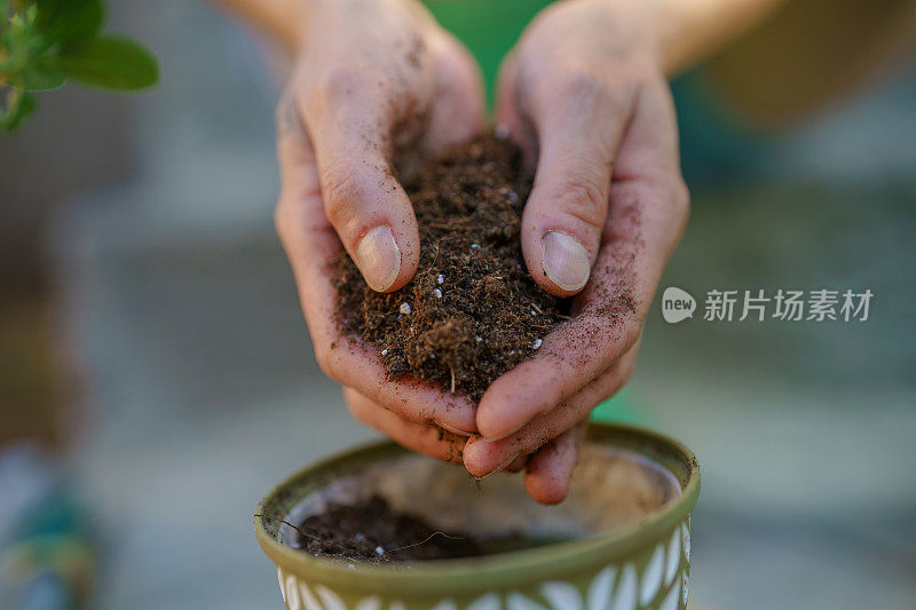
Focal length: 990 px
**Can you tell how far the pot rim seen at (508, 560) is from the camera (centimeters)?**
34.5 centimeters

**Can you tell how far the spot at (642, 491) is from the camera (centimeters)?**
43.7 centimeters

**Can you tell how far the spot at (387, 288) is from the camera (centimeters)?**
45.2 centimeters

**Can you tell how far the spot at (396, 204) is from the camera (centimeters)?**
45.8 centimeters

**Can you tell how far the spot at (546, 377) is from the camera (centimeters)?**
41.9 centimeters

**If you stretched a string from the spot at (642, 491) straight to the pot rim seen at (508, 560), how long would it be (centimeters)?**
11.3 centimeters

